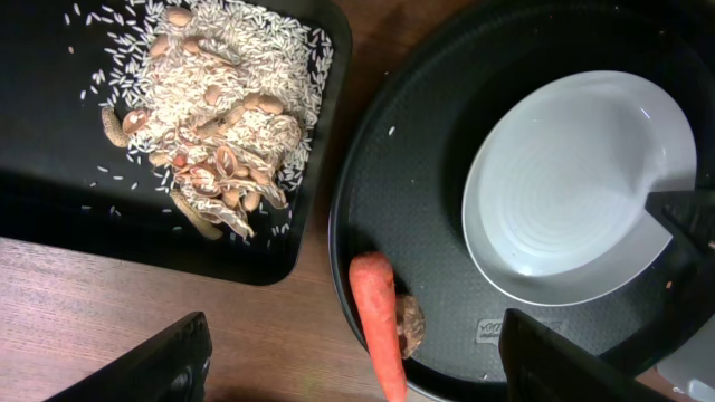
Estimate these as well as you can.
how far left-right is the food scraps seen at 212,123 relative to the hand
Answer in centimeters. left: 9.5
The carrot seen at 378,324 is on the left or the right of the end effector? right
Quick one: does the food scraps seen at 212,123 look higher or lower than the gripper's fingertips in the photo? higher
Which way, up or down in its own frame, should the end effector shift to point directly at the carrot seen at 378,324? down
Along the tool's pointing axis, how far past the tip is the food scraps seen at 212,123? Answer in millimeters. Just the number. 164
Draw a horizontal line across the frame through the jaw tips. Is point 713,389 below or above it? below
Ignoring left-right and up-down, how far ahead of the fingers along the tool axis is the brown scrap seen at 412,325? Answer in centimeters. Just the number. 14.0
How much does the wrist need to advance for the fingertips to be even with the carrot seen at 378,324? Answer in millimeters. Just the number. 131
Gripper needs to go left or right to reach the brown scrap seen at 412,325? right
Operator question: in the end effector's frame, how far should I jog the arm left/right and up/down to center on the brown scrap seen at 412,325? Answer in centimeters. right: 4.3, then down: 13.8
